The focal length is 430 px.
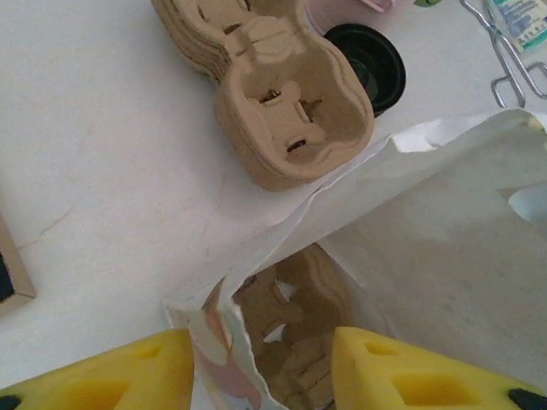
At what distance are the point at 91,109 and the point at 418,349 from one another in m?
0.322

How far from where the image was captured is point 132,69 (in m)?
0.352

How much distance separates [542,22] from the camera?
0.545 meters

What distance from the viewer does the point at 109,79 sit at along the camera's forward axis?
34.3 centimetres

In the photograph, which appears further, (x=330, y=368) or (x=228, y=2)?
(x=228, y=2)

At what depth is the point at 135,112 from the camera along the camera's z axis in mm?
345

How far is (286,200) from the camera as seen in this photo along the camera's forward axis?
0.375 meters

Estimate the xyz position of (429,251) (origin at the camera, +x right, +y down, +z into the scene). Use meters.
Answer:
(0.083, 0.025, 0.229)

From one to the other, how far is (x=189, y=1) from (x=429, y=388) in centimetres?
29.0

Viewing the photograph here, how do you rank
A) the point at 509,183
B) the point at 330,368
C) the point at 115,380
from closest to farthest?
the point at 115,380, the point at 509,183, the point at 330,368

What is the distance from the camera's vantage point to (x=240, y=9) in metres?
0.350

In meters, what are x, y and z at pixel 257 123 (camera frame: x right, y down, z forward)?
(-0.011, -0.057, 0.292)

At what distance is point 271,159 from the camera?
28.9cm

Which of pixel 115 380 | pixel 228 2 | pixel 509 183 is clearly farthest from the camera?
pixel 228 2

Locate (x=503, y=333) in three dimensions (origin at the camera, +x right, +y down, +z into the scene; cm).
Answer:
(11.8, 6.6, 22.3)

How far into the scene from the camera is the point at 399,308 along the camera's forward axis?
28.8 centimetres

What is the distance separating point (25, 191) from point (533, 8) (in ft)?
2.055

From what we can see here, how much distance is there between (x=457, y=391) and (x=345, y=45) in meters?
0.377

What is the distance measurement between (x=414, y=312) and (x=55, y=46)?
338 millimetres

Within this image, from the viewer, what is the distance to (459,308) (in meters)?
0.240

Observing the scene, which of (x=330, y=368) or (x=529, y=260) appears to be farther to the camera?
(x=330, y=368)

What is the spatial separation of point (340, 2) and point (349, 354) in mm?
379
